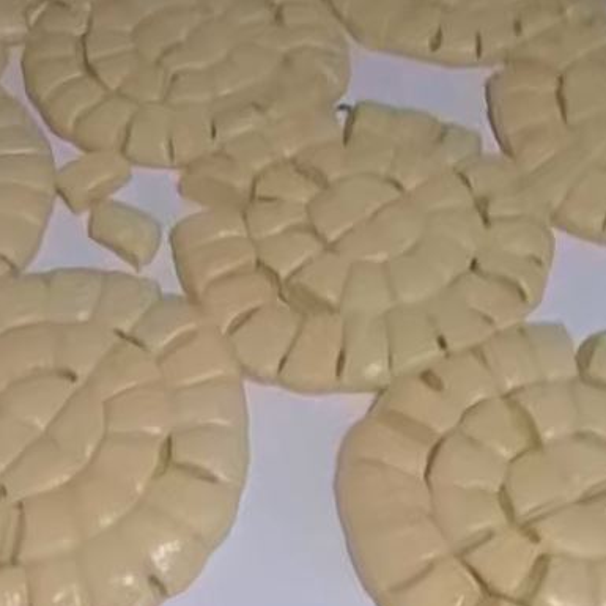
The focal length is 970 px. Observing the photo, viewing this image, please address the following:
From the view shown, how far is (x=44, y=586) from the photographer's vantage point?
0.649m

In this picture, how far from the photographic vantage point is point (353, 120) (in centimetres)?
91.7

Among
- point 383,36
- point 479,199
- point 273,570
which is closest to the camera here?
point 273,570

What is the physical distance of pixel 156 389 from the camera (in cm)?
74.1

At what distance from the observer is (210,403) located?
73.7cm

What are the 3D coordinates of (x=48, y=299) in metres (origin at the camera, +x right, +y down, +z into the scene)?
(-0.209, -0.002, 0.791)

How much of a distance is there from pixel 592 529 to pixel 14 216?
0.538 metres

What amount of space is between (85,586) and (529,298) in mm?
425

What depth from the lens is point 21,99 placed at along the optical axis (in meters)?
0.923

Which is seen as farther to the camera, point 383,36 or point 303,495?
point 383,36

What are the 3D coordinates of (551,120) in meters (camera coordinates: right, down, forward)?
(0.235, -0.172, 0.940)

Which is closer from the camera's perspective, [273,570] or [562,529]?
[562,529]

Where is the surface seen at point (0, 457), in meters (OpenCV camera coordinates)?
(-0.220, 0.113, 0.697)

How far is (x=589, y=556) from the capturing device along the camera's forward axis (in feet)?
2.246

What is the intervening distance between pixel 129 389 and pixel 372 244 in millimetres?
241

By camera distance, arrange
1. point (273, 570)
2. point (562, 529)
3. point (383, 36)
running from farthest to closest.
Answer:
point (383, 36)
point (273, 570)
point (562, 529)

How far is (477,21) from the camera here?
1.019 metres

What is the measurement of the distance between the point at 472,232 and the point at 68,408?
371mm

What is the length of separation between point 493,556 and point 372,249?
0.921 feet

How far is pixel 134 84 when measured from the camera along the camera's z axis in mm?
935

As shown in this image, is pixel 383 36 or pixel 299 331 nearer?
pixel 299 331

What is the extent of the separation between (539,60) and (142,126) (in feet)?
1.310

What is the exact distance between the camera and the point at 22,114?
91.4cm
